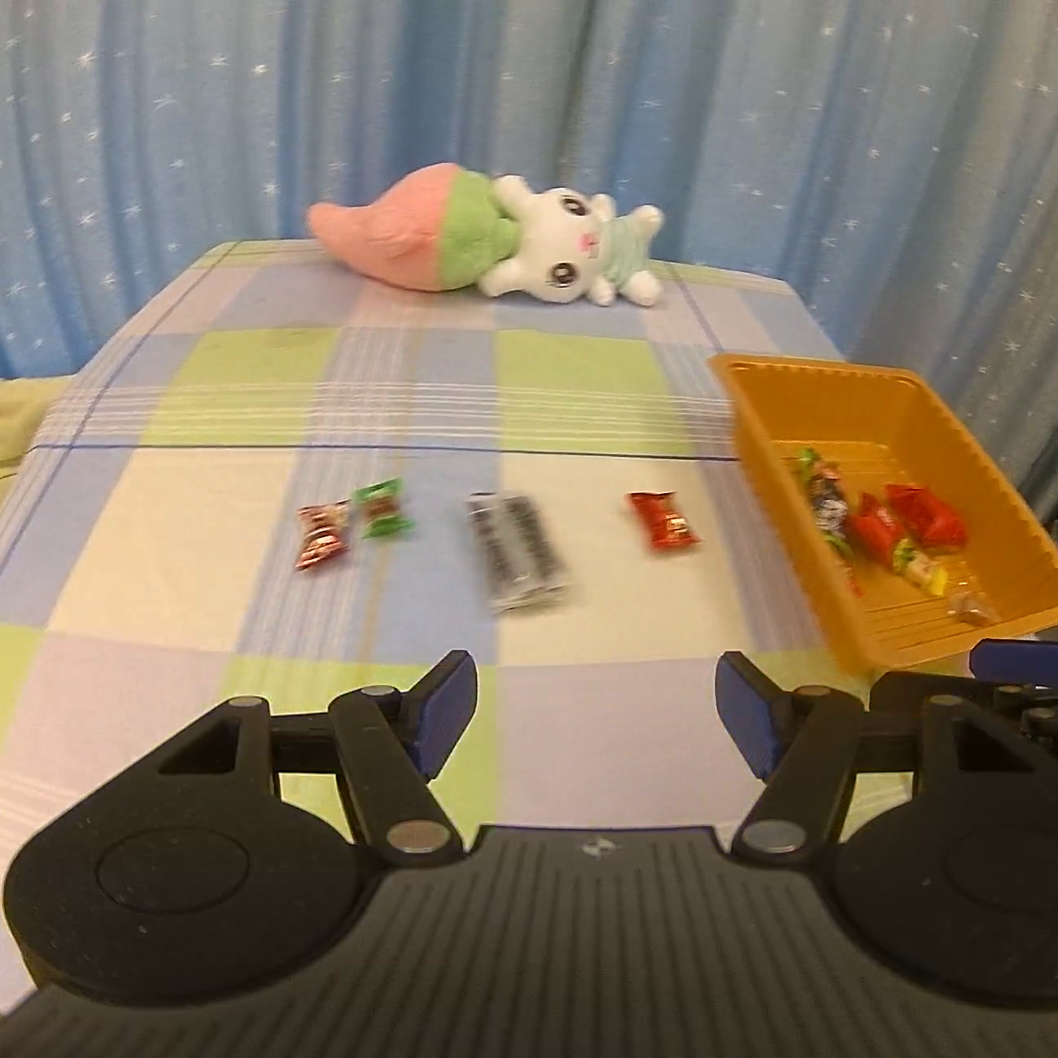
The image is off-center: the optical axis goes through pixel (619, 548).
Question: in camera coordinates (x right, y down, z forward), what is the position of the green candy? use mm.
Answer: (-135, -5, 363)

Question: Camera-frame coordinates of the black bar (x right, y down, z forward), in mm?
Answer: (-45, 20, 344)

